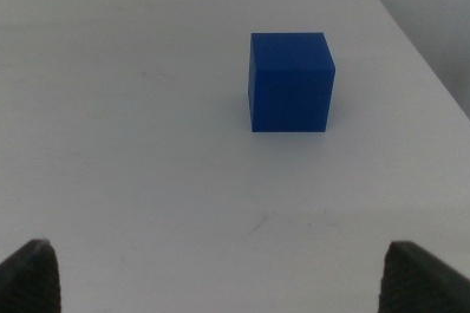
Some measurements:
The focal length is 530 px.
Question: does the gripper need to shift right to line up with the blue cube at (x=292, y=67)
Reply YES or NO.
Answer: YES.

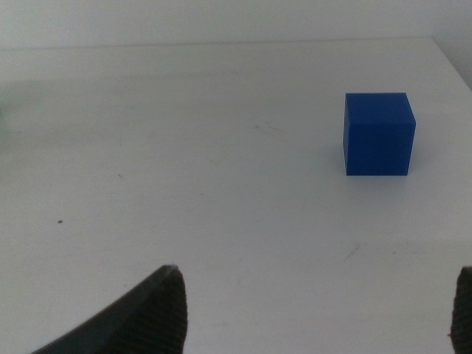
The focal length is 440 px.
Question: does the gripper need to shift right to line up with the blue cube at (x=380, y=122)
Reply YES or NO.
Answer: YES.

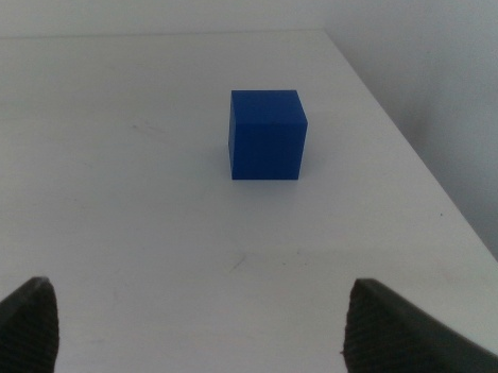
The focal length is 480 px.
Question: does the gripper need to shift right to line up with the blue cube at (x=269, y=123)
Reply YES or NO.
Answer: YES.

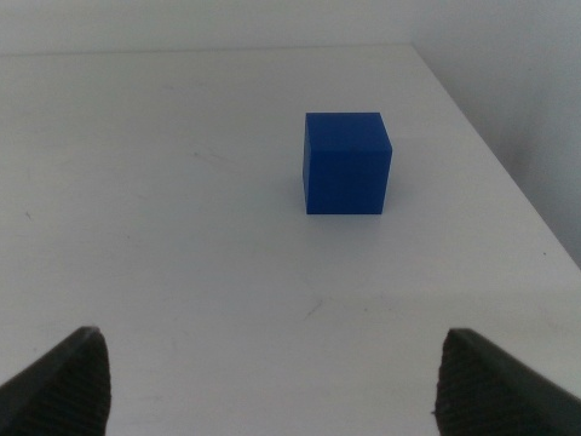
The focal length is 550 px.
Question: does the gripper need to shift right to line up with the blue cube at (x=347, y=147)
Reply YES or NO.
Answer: YES.

